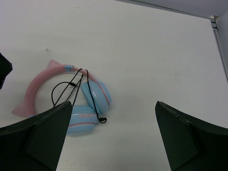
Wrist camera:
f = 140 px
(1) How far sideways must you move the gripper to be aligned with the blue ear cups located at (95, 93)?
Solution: 39 mm to the left
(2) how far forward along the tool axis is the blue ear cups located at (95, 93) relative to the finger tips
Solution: 111 mm
